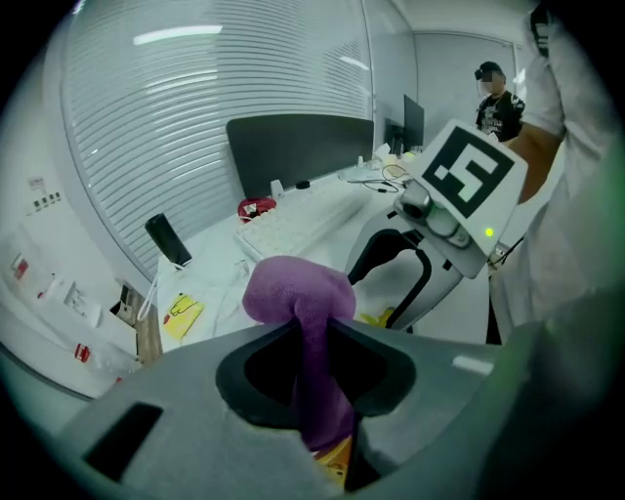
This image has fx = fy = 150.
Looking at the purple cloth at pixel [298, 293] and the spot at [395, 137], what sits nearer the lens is the purple cloth at pixel [298, 293].
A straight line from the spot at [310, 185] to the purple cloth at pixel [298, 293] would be 0.50 m long.
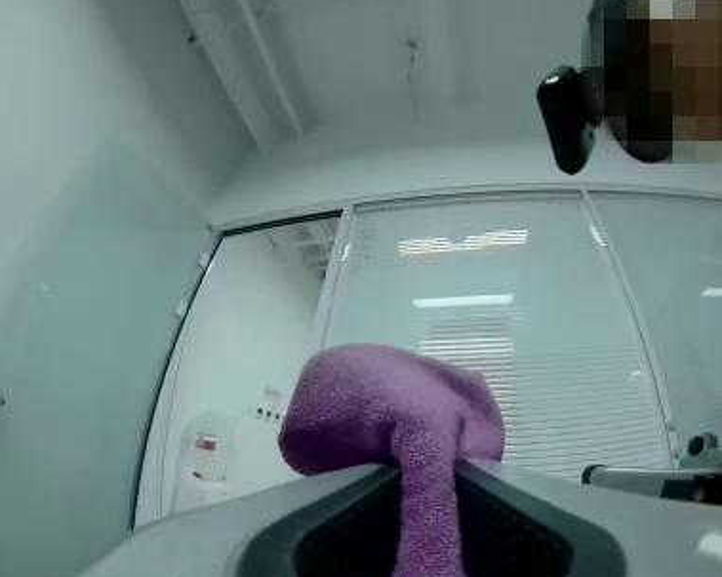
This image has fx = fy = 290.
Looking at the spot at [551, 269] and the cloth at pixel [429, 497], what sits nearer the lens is the cloth at pixel [429, 497].
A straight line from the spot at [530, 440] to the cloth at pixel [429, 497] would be 0.90 m long.
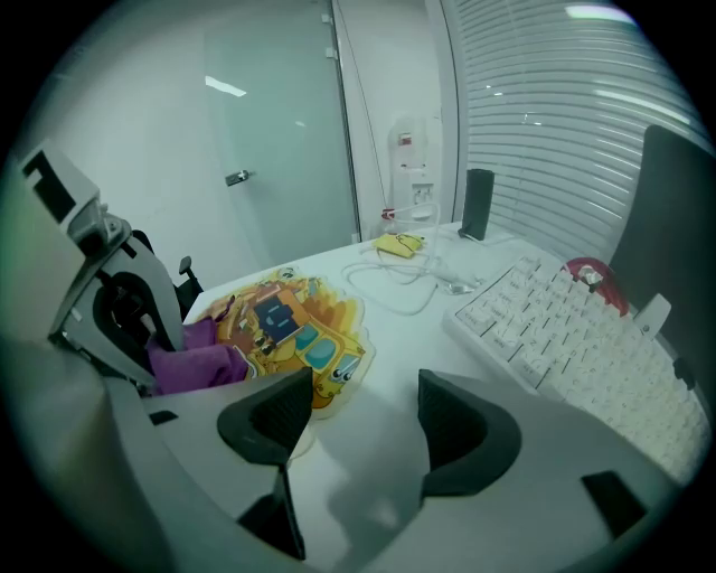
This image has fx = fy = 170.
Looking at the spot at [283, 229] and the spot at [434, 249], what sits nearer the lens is the spot at [434, 249].
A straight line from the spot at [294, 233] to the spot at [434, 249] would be 1.25 m long.
